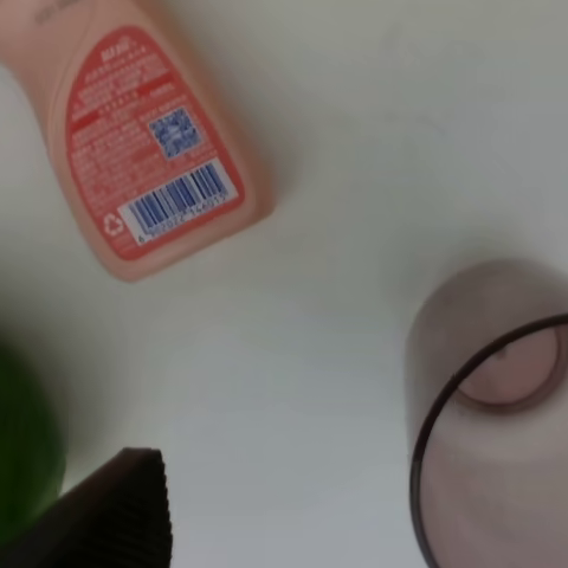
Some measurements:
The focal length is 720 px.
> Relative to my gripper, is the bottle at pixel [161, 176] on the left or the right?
The bottle at pixel [161, 176]? left.
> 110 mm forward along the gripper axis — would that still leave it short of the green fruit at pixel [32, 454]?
No.
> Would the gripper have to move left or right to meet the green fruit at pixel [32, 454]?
Confirmed: left.
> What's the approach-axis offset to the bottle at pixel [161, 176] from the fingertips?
83 mm more.
